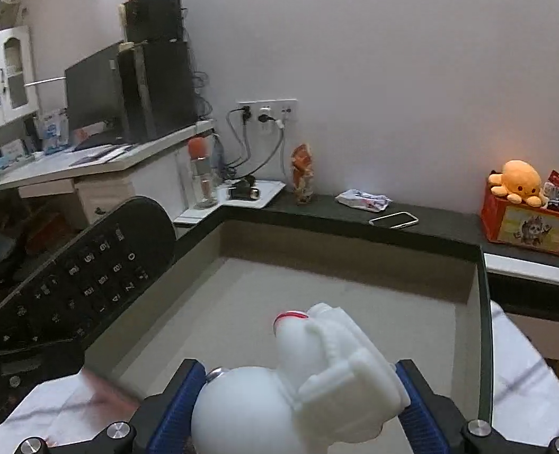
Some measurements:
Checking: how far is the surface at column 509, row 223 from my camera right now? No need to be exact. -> approx. 87cm
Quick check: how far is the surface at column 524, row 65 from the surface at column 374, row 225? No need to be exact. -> approx. 106cm
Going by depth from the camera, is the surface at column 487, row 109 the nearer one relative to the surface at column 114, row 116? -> yes
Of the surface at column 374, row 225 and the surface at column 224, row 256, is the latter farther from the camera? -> yes
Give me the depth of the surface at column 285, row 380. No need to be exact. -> approx. 8cm
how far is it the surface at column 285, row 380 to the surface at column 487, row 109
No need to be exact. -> approx. 120cm
